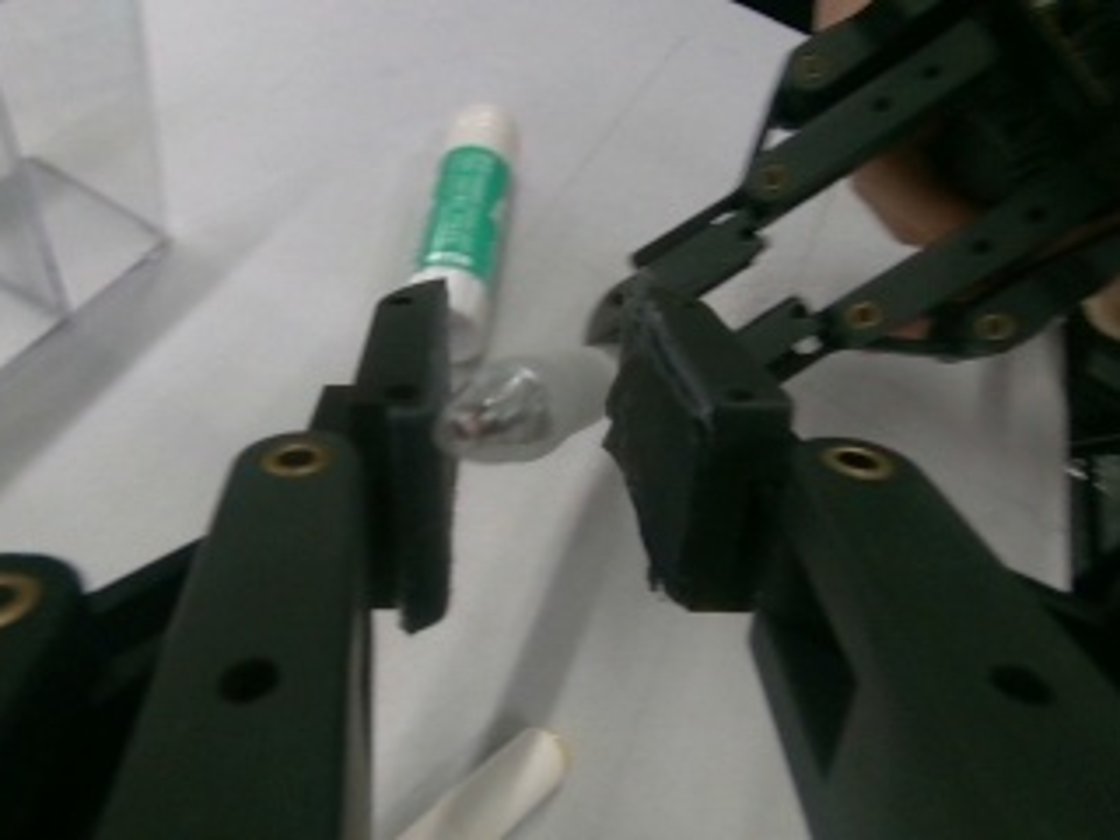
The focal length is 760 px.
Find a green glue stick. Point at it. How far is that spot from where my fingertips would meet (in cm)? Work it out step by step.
Where the fingertips would meet: at (516, 387), depth ≈ 10.8 cm
Green glue stick: at (470, 194), depth ≈ 22.8 cm
Ahead = object depth − fingertip depth = 22.8 − 10.8 = 12.0 cm
Right of the fingertips ≈ -0.8 cm
Down from the fingertips ≈ -6.3 cm
Distance = √(ahead² + right² + down²) = √(12.0² + (-0.8)² + (-6.3)²) = 13.6 cm
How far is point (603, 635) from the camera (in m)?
0.186
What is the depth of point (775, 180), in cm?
14.7
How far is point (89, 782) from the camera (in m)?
0.062
